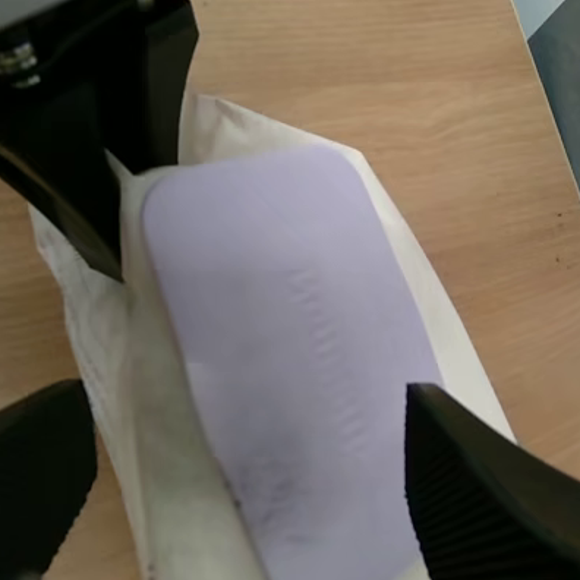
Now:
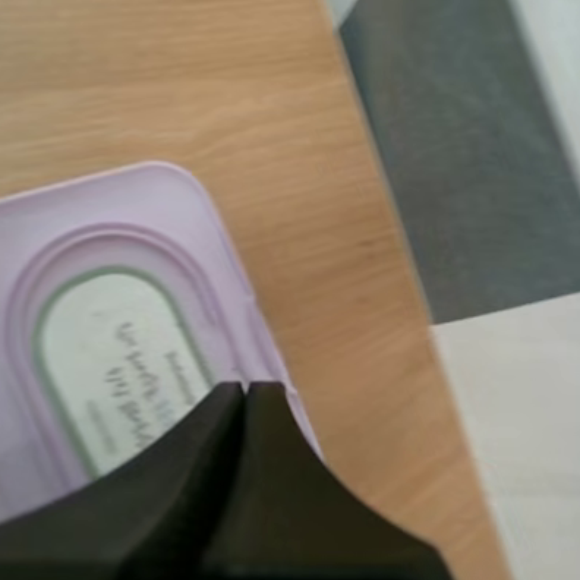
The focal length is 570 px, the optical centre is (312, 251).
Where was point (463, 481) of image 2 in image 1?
out of view
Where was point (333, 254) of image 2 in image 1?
[534, 221]
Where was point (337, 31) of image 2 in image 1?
[527, 43]
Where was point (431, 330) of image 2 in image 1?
out of view
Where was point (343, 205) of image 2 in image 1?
[540, 183]
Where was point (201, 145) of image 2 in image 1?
[437, 131]
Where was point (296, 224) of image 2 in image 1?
[506, 196]
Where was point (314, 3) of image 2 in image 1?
[511, 21]
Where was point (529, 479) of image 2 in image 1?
out of view
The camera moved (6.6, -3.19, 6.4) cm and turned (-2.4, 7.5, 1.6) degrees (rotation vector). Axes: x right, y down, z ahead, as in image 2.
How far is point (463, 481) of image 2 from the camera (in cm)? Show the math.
Same point in image 1: out of view, so can't triangulate
Estimated depth ≈ 25.0 cm
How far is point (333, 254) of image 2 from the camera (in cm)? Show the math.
Same point in image 1: (534, 221)
Lens distortion: small
Without the rotation = (534, 221) rotated by (2.4, -7.5, -1.6) degrees = (451, 194)
Disparity in x = 451 - 333 = 118 px
Pixels from centre = 451 - 312 = 139 px
Depth = (focal length × move right - pixels from centre × move ahead) / disparity = (570 × 6.6 - 139 × 6.4) / 118 = (3762 - 889.6) / 118 = 2872.4 / 118 = 24.3 cm
